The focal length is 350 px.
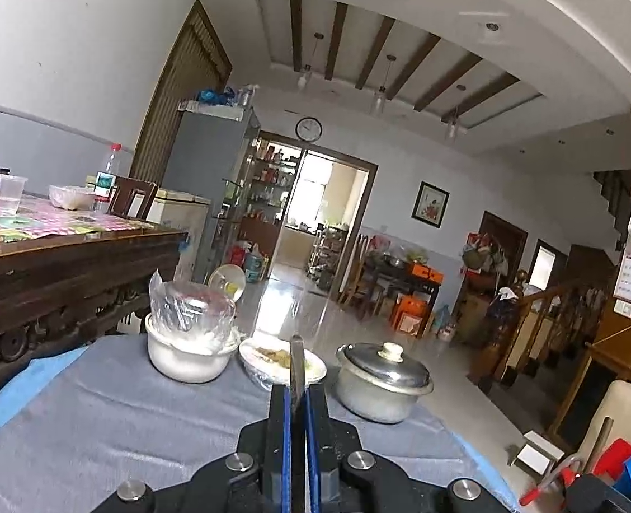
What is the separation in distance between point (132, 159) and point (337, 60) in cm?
243.6

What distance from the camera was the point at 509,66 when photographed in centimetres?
217.8

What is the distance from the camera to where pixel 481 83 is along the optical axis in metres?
2.844

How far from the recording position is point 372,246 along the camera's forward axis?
481.2cm

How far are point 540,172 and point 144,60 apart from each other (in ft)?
17.614

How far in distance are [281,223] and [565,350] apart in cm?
405.3

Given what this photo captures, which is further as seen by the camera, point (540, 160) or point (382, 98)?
point (540, 160)

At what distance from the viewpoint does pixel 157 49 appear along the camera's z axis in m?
2.033

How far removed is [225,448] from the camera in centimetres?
41.5

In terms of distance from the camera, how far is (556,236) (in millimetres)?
5004

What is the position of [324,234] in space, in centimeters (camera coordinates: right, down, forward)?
(14.1, -33.6, 520.9)

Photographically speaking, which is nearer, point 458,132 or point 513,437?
point 513,437

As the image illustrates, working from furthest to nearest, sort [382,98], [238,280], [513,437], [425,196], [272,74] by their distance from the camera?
[425,196]
[272,74]
[382,98]
[238,280]
[513,437]

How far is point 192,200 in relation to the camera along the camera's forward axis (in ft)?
7.176

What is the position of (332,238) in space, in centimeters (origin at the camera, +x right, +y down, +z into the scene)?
(25.9, -26.9, 521.5)

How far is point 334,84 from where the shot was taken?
13.181ft

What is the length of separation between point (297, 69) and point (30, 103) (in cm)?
330.6
